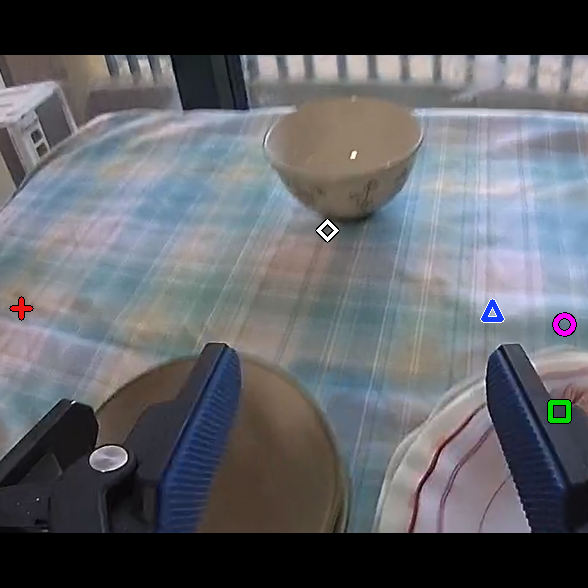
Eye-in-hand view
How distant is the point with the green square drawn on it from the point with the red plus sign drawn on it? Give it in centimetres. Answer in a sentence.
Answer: My estimate is 42.4 cm.
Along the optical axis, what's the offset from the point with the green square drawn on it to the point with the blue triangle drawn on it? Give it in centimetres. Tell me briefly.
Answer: Roughly 25.0 cm farther from the camera.
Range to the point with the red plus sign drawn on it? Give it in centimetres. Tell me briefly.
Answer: Depth: 40.5 cm.
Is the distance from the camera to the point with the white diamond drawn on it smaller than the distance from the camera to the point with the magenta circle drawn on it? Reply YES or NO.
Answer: NO
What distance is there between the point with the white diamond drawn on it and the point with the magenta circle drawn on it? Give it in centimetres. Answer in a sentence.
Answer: The distance is about 19.7 cm.
